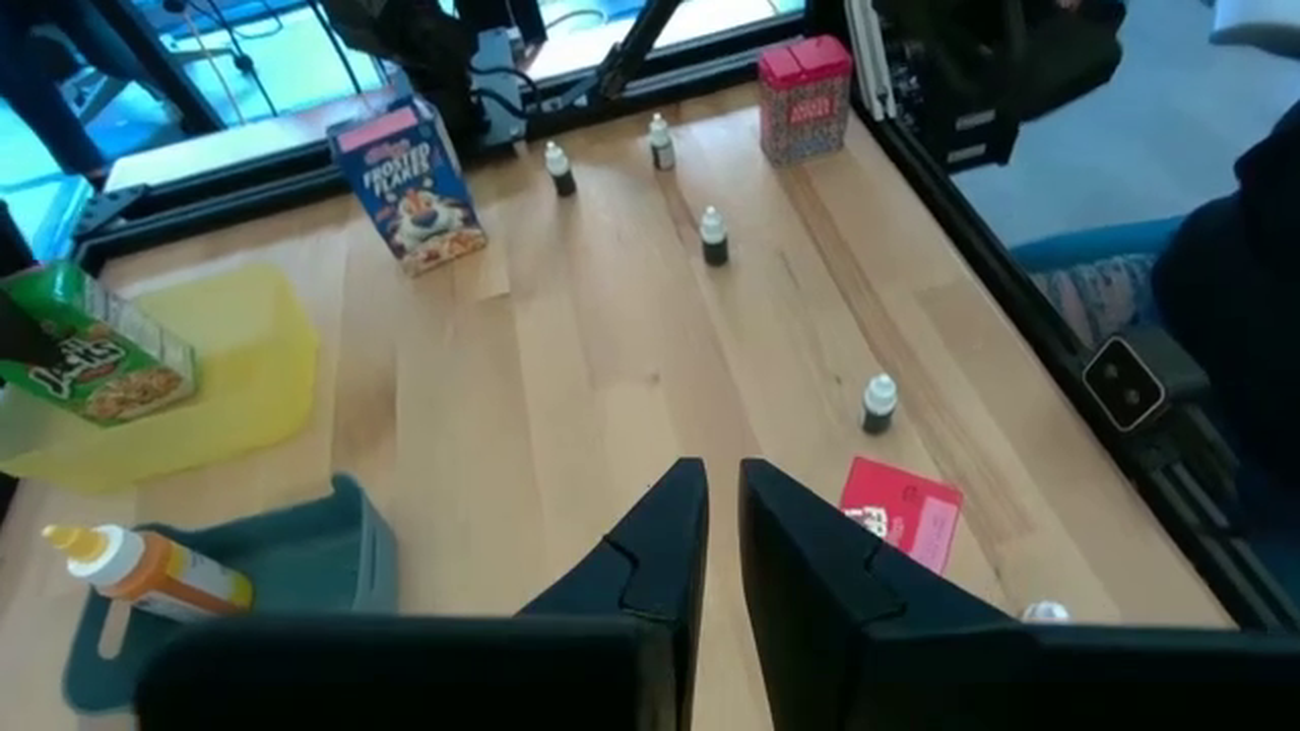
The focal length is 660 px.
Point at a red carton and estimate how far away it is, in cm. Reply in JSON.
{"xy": [904, 506], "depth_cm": 25.1}
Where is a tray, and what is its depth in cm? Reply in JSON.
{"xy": [313, 549], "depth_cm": 41.0}
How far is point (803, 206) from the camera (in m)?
0.528
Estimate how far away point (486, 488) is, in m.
0.422
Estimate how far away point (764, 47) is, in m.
0.645
